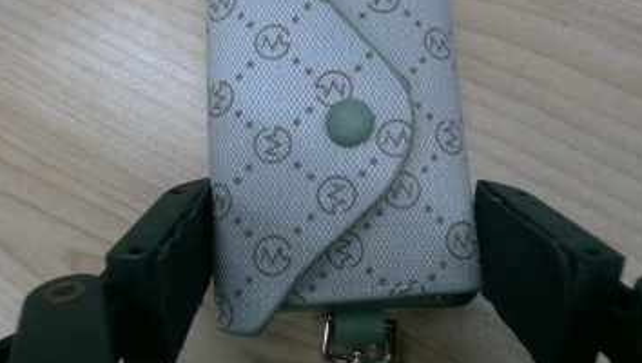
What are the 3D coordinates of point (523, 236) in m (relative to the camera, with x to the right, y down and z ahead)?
(0.037, 0.010, 0.072)

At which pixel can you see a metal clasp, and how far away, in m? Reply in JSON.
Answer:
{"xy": [329, 338], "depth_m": 0.095}

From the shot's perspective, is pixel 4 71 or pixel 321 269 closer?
pixel 321 269

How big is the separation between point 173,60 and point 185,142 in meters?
0.025

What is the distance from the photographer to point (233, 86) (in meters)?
0.080

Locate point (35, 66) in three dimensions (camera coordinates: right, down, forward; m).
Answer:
(-0.084, -0.034, 0.113)

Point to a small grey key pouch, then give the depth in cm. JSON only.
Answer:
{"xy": [338, 144], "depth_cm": 8.1}

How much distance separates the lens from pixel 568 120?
0.373 feet

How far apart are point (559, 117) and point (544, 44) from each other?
0.073 feet

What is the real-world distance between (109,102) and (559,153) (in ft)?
0.424

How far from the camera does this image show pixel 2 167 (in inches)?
4.27

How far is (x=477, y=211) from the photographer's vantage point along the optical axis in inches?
3.37

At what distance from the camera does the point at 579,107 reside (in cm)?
11.4

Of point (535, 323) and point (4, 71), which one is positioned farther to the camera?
point (4, 71)

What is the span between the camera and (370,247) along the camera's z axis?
87mm

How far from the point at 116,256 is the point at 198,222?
1.9cm

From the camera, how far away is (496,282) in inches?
3.20

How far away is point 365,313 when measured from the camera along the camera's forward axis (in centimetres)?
9.3

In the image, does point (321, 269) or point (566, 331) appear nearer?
point (566, 331)
